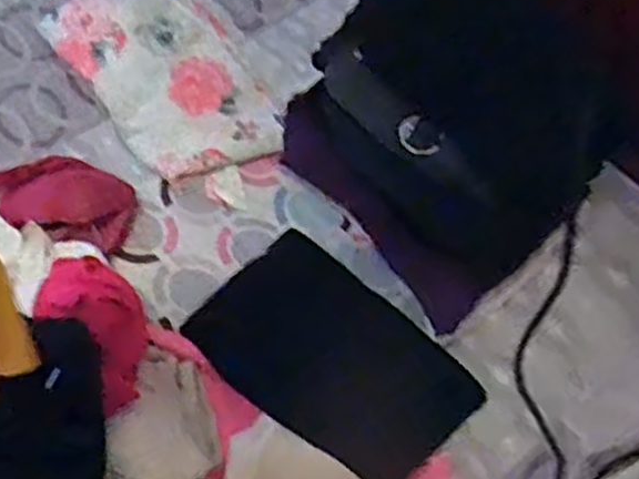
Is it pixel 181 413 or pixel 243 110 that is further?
pixel 243 110

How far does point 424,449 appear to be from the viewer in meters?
0.96

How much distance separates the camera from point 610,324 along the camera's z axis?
1.04 m

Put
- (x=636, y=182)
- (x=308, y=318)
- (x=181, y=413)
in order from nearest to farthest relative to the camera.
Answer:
(x=181, y=413), (x=308, y=318), (x=636, y=182)

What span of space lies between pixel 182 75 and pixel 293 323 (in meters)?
0.37

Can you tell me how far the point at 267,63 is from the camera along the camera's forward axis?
1.17 m

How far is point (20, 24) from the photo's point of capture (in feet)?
3.69

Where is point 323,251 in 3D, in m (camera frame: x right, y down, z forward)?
(0.003, 0.014, 1.014)

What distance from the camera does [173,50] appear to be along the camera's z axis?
1.10m

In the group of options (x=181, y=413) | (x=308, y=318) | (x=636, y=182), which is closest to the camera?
(x=181, y=413)

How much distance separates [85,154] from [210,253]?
0.22 m

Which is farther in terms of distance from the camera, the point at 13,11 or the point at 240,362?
the point at 13,11

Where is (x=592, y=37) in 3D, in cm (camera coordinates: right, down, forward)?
(32.1, -24.1, 101.8)

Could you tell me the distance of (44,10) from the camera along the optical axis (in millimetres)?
1141

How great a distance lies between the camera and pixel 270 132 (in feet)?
3.52

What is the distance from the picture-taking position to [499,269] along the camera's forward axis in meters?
1.00

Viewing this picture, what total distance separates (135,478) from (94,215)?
12.95 inches

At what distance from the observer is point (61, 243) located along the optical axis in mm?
944

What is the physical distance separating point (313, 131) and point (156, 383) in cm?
37.9

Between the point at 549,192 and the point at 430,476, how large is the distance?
41.9 centimetres

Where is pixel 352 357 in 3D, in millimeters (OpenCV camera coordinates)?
(38, 142, 994)

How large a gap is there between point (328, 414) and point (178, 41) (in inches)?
21.29
